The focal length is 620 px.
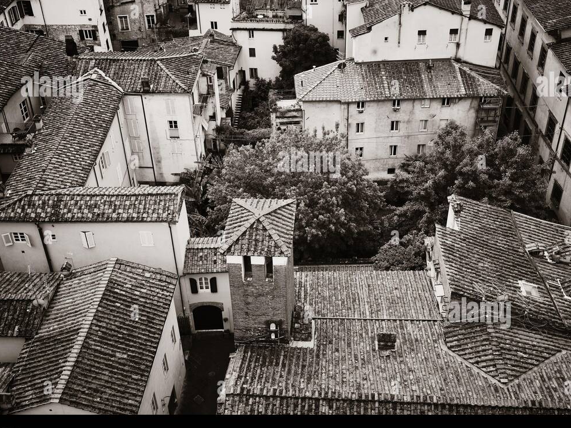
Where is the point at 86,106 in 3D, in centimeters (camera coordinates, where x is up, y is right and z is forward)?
(720, -1331, 4194)

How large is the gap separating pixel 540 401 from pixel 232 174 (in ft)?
76.0

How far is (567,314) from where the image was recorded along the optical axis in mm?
28206

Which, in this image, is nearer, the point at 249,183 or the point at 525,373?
the point at 525,373

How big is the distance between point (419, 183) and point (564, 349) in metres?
16.9

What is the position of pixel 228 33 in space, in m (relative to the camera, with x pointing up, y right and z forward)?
(18.57, -5.84, 63.70)

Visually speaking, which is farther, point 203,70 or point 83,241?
point 203,70

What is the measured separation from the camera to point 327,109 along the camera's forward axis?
4803cm

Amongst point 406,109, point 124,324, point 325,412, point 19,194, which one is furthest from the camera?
point 406,109

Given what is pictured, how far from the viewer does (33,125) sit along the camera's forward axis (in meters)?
44.4

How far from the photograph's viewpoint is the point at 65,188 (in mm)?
35842

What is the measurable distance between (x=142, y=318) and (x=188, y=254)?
6.74 m

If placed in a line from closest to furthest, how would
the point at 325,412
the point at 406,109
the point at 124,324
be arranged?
the point at 325,412
the point at 124,324
the point at 406,109

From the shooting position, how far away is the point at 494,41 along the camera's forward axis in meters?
48.2

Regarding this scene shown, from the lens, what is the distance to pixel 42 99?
48.1 meters

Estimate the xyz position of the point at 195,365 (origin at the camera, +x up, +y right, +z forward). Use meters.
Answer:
(-8.67, -5.11, 36.19)

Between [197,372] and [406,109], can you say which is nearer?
[197,372]

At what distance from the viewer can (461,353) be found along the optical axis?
2712cm

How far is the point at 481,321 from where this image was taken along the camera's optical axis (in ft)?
91.7

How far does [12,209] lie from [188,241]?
9585mm

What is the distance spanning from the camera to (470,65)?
48.7 m

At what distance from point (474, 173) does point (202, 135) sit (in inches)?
862

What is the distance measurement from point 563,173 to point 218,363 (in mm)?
27401
